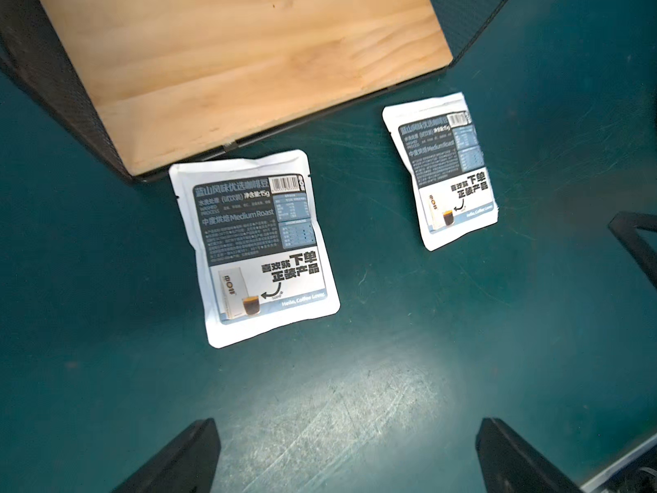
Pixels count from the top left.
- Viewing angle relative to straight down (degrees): 14
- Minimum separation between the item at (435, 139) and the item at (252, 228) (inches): 3.0
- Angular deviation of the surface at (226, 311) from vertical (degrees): 83
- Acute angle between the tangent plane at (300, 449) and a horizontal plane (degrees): 0
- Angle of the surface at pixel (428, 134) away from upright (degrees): 89
